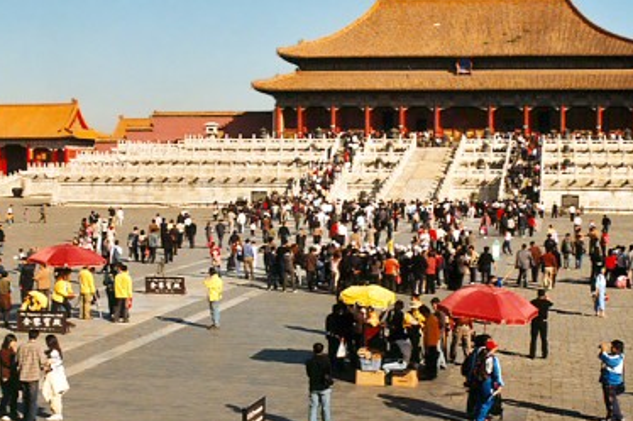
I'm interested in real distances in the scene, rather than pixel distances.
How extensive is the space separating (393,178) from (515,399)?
4104cm

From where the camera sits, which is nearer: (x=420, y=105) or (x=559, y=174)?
(x=559, y=174)

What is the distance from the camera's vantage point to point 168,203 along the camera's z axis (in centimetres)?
6125

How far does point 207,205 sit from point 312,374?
154 feet

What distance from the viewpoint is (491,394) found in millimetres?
14208

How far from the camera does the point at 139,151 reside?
66688 mm

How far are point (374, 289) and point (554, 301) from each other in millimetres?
9327

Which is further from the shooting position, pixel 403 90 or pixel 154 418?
pixel 403 90

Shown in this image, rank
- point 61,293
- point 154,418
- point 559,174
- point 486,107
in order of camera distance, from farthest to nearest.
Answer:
point 486,107 > point 559,174 > point 61,293 > point 154,418

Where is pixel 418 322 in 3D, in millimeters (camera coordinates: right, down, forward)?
(1678, 1832, 17825)

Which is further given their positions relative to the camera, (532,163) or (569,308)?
(532,163)

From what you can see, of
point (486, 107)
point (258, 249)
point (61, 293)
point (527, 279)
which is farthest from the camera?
point (486, 107)

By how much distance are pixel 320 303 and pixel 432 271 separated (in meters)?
2.86

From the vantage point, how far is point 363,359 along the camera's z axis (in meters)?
17.0

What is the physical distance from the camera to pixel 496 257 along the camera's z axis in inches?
1265

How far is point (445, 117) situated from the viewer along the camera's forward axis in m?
79.5

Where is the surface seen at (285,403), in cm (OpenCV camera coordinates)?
(-45, 275, 1542)

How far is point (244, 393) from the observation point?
52.5 feet

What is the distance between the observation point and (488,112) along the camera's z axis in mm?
77491

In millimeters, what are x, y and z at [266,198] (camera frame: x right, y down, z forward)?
(-2296, -544, 49842)

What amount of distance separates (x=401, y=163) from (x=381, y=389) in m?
43.2

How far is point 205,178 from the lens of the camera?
6121 cm

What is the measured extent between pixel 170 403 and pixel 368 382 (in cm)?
336
